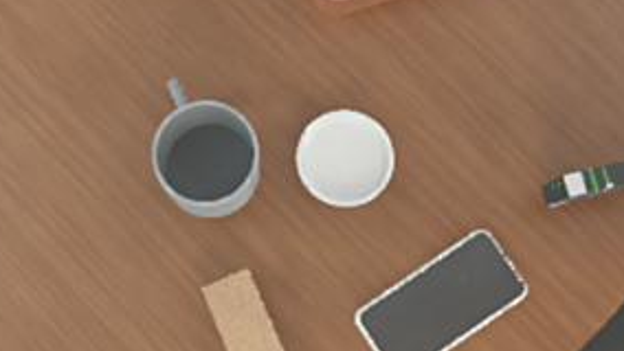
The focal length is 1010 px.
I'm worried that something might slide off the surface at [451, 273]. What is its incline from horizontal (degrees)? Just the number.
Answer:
0
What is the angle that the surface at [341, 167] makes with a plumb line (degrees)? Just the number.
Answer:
90
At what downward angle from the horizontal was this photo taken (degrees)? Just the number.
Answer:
81
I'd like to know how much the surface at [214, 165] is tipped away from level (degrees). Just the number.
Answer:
0
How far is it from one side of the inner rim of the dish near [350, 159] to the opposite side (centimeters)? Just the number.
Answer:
8.4
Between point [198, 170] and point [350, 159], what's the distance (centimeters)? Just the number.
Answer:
14.4
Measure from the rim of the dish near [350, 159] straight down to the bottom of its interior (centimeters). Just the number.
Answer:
1.3
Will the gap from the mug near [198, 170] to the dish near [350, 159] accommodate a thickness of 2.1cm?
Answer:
Yes.
